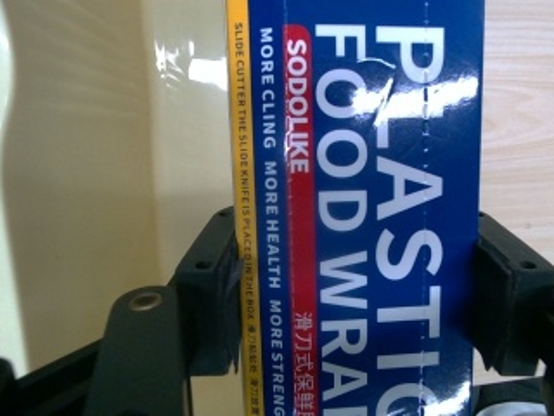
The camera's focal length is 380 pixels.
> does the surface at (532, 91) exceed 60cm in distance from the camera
Nope
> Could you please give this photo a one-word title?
Packaging
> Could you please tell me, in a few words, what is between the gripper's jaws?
A blue box with printed lettering
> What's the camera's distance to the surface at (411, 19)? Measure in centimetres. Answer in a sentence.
Looking through the camera, the surface at (411, 19) is about 7.6cm away.
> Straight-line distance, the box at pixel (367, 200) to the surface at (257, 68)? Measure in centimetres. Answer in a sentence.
In the real scene, the box at pixel (367, 200) and the surface at (257, 68) are separated by 3.6cm, point to point.
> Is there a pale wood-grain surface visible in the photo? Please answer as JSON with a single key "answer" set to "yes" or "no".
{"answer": "yes"}
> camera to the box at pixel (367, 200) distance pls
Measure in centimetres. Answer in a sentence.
The distance between the lens and the box at pixel (367, 200) is 8.0cm.
